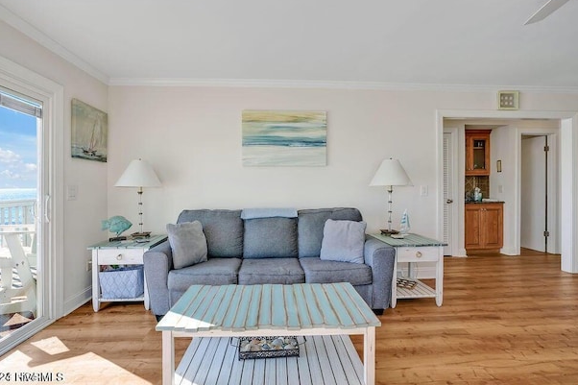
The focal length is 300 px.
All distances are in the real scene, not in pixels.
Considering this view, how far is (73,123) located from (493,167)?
6.00 m

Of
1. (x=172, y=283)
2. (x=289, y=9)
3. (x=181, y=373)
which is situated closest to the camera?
(x=181, y=373)

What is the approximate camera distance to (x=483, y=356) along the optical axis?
1.99 meters

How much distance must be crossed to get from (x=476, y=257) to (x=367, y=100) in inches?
123

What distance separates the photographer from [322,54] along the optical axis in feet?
8.83

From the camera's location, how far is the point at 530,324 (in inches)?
97.0

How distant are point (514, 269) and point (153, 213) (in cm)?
459

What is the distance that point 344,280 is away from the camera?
251 centimetres

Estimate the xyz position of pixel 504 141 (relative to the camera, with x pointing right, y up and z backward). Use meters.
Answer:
(3.51, 0.83, -5.01)

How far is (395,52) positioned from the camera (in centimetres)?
267

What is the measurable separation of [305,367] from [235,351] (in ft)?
1.35

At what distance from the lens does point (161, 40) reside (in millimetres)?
2424

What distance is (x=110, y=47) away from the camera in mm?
2536

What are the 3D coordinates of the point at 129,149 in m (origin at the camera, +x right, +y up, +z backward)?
(-1.75, 0.47, -3.27)

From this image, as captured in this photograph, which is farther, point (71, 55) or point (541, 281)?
point (541, 281)

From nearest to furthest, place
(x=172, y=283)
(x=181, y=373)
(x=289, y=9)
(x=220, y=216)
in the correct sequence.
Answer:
(x=181, y=373)
(x=289, y=9)
(x=172, y=283)
(x=220, y=216)

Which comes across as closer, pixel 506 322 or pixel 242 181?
pixel 506 322

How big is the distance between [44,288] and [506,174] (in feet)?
20.3

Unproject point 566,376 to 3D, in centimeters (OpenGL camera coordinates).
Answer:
(161, -107, -180)

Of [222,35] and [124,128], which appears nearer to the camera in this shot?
[222,35]

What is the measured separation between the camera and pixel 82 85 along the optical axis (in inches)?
111

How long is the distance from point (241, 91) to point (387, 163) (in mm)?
1758

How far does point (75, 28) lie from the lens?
87.6 inches
